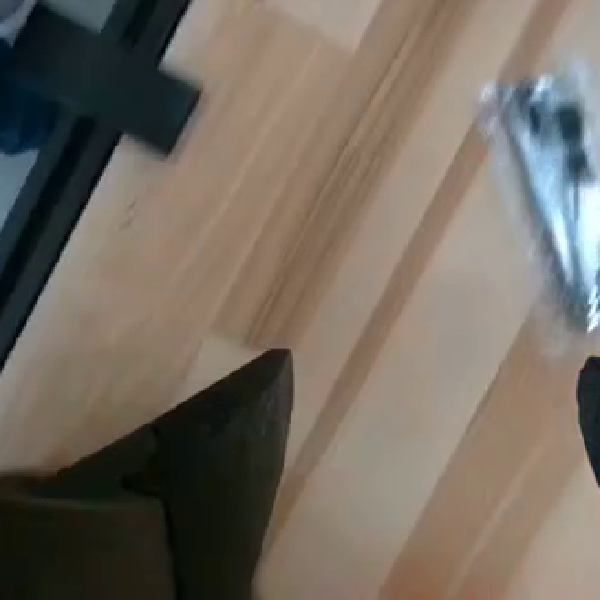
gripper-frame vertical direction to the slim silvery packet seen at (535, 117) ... Up.
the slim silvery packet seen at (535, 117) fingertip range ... 0.109 m.
